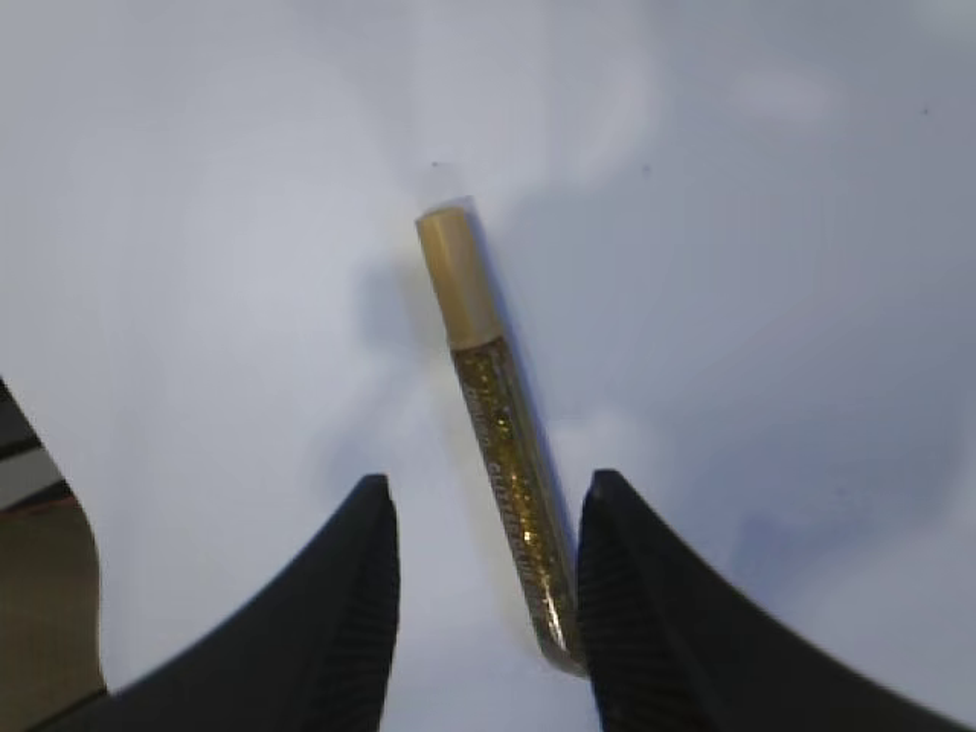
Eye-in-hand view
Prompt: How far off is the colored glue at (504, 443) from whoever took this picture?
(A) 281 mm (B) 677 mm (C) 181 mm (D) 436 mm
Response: (C) 181 mm

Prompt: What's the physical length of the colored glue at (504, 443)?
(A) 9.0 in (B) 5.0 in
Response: (B) 5.0 in

